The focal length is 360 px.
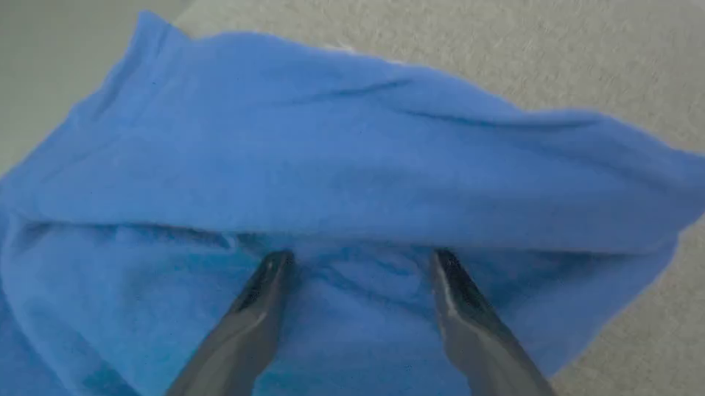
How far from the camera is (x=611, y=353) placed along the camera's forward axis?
14.2cm

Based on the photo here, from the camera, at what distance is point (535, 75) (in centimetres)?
19.0

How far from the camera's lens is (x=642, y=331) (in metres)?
0.14

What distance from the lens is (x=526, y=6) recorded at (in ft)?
0.65

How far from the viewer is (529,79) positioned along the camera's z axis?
0.19m

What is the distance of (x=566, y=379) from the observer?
0.14m

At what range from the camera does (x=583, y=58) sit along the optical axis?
7.65 inches

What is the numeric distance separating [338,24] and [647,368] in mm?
220

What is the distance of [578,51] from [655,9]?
0.04 m

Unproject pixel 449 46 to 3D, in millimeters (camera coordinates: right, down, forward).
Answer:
(51, -81, 193)

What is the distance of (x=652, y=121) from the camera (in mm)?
180

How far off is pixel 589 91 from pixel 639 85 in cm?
3.1

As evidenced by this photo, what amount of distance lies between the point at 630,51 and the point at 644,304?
132 mm

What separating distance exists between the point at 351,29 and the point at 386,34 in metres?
0.02

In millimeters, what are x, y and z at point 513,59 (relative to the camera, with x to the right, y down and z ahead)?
(86, -74, 193)

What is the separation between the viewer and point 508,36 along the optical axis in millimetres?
197

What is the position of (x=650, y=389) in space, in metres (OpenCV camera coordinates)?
(0.122, 0.078, 0.136)
